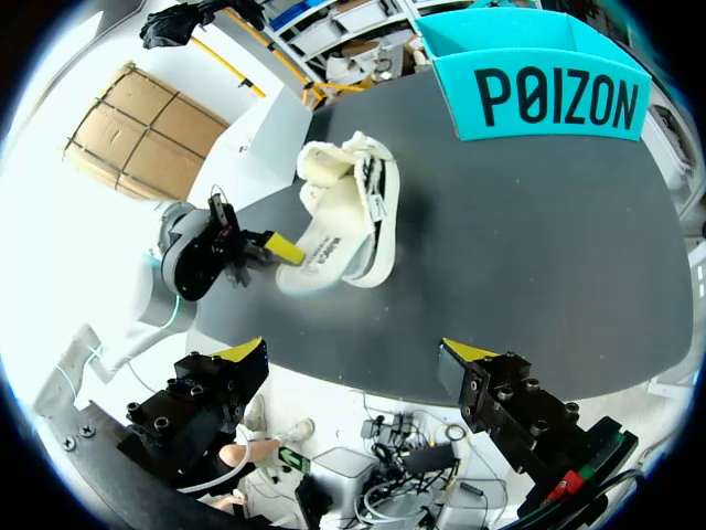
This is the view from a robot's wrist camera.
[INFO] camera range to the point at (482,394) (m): 0.061
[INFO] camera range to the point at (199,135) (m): 1.143
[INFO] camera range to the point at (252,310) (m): 0.445
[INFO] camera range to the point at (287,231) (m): 0.460
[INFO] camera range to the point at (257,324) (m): 0.423
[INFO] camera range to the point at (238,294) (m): 0.490
